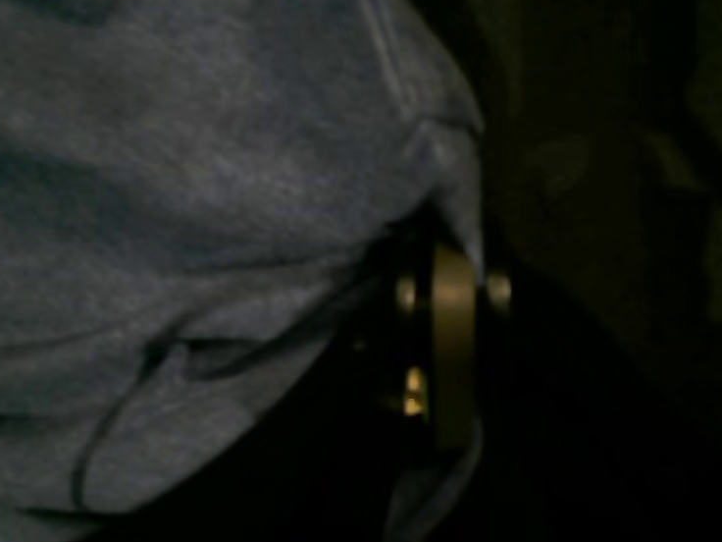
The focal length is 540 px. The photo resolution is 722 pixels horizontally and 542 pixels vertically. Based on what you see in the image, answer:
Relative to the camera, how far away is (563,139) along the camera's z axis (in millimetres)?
114

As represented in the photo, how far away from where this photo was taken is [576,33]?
0.110 metres

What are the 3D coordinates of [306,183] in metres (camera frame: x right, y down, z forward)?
(-0.010, -0.017, 0.108)

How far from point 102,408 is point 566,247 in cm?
10.9

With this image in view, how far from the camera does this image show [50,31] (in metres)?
0.115

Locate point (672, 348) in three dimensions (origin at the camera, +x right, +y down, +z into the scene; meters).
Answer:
(0.072, 0.018, 0.115)

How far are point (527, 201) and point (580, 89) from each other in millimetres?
27

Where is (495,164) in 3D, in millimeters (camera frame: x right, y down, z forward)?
(31, -24, 118)

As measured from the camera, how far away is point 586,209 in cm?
11.5

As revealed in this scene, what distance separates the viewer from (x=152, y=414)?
127 millimetres

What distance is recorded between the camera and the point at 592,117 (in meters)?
0.112

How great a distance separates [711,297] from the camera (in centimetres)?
11.1

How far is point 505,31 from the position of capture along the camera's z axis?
0.114 m

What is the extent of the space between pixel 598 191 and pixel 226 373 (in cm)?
9.1

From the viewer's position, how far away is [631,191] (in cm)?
11.2

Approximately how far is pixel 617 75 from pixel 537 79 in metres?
0.018

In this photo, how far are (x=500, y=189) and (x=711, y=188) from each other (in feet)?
0.155
